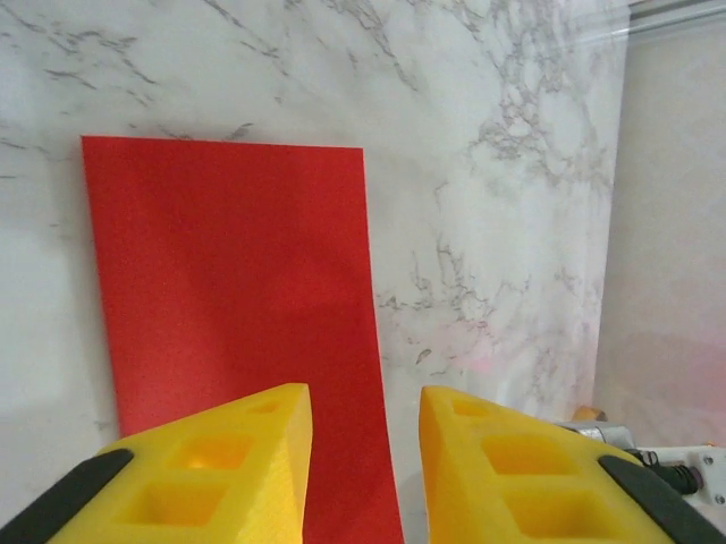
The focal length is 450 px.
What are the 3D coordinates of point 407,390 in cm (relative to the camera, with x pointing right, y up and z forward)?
(2.4, -6.2, 22.8)

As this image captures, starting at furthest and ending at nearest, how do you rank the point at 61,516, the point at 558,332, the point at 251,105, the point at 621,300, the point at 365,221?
1. the point at 621,300
2. the point at 558,332
3. the point at 365,221
4. the point at 251,105
5. the point at 61,516

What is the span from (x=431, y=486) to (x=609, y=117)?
0.559 meters

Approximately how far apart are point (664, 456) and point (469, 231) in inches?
5.68

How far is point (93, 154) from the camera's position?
109mm

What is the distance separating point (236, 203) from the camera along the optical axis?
0.142 metres

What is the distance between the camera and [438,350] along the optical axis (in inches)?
9.79

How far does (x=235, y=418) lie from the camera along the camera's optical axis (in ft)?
0.241

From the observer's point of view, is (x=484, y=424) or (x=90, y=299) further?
(x=90, y=299)

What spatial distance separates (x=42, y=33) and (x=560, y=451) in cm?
13.4

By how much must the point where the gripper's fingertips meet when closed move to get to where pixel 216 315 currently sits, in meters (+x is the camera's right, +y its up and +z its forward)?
(-0.047, 0.015, 0.044)

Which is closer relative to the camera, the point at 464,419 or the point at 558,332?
the point at 464,419

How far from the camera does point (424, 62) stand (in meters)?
0.217

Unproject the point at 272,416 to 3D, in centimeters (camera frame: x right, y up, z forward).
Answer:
(-1.5, -2.5, 7.4)

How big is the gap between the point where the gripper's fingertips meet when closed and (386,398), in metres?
0.123

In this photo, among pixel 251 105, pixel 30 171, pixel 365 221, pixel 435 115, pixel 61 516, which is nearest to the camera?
pixel 61 516

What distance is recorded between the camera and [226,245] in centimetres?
14.1

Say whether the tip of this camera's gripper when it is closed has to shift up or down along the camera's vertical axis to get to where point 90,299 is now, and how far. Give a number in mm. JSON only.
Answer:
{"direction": "up", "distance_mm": 22}

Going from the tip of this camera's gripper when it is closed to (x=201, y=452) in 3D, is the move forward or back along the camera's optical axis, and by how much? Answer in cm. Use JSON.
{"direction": "back", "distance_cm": 2.5}

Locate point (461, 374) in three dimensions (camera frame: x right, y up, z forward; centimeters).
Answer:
(6.1, -6.4, 27.2)

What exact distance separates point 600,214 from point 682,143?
15.8cm

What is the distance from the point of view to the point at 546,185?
36.5 centimetres

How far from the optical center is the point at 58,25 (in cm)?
10.2

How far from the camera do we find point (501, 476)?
5.8 cm

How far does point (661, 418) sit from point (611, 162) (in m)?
0.330

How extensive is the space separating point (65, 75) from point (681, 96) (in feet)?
2.213

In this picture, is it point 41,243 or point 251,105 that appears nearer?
point 41,243
